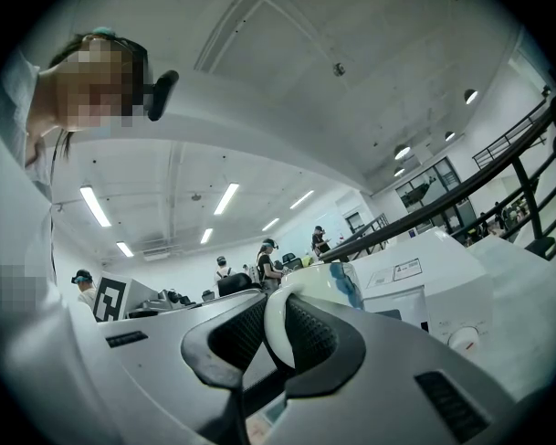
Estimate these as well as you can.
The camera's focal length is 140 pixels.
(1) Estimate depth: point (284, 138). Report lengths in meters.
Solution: 1.405 m
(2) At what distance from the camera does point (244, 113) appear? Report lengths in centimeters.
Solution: 113.2 cm
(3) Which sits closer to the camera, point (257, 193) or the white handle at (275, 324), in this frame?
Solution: the white handle at (275, 324)
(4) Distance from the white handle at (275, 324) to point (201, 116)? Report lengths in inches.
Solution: 46.8 in
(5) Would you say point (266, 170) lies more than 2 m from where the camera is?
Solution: yes
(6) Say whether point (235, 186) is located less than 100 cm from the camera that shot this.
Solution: no
